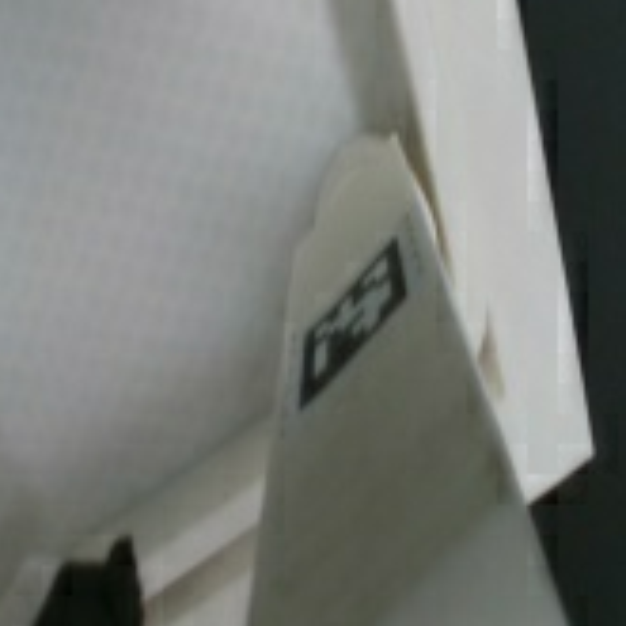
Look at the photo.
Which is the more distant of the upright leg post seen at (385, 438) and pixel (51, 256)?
pixel (51, 256)

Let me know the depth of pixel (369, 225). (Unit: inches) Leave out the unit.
5.1

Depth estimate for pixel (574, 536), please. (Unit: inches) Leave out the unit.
7.8

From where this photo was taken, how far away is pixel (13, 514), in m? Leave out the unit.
0.197

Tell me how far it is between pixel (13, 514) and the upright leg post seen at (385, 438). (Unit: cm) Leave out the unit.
16.3

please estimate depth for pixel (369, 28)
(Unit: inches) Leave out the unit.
6.7

